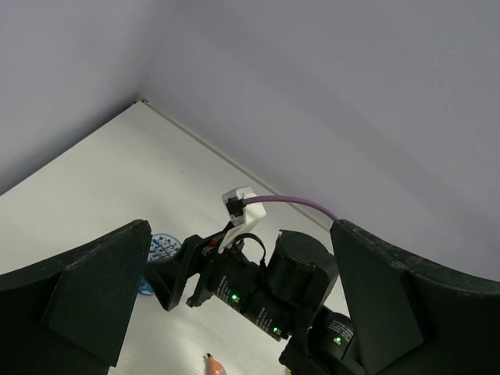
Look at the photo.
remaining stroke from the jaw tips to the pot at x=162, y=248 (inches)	6
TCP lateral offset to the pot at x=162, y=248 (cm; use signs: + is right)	-14
